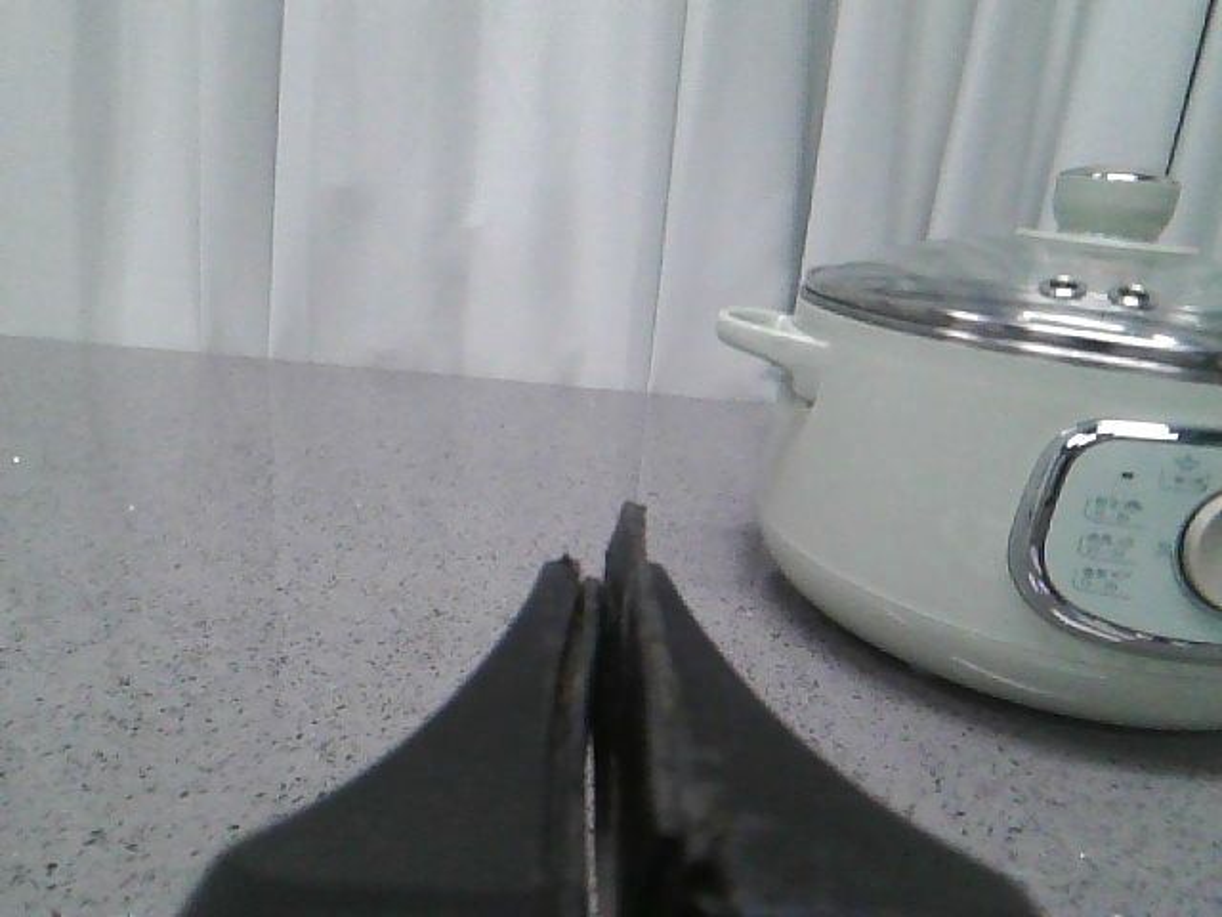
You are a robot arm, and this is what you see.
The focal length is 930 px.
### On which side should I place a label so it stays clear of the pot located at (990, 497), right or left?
Left

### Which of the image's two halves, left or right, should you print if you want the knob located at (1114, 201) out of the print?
Left

